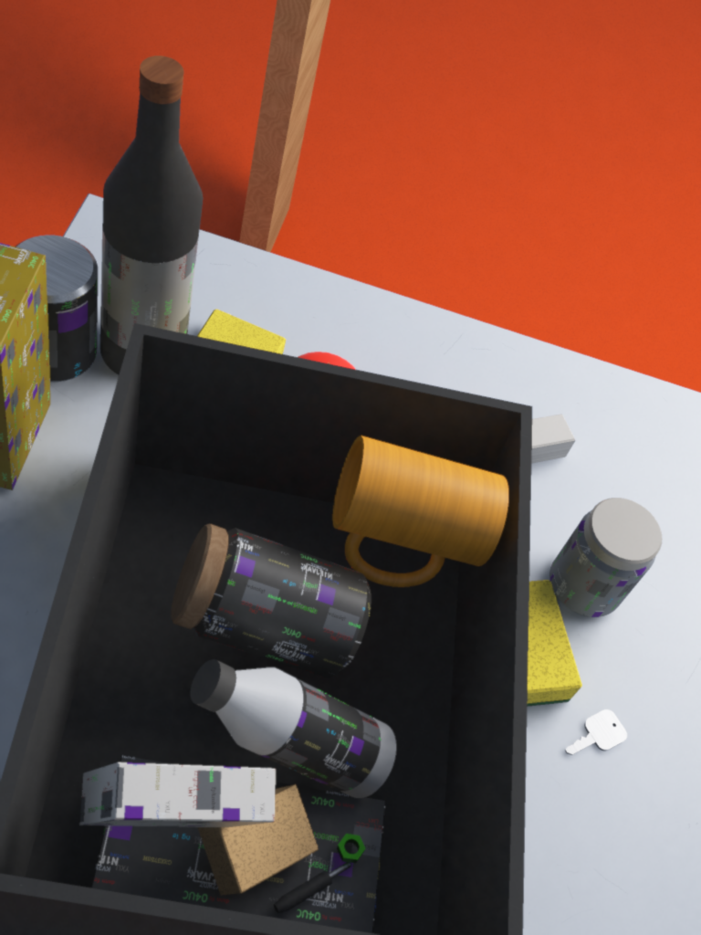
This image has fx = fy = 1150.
Question: Guess how far the nut located at 356,842 is from the lens.
Answer: 77 cm, roughly.

Question: Does the camera see the surface at 54,238 from a shorter distance than the bottle located at 298,726? (yes/no)
Answer: No

Question: How far is the jar located at 272,601 from me, looking through this camera?
Answer: Close to 77 cm.

Question: What's the distance from my viewpoint to the surface at 479,391?
Answer: Maybe 109 cm.

Question: How far back from the lens is the surface at 51,205?
Answer: That's 241 cm.

Question: Compute the depth of the surface at 101,740 in camera coordinates.
Answer: 83 cm from the camera.

Question: How far off is the surface at 427,446 from whoever took this picture?
Answer: That's 90 cm.

Question: what depth is the surface at 508,685 at
Answer: I'd say 74 cm.

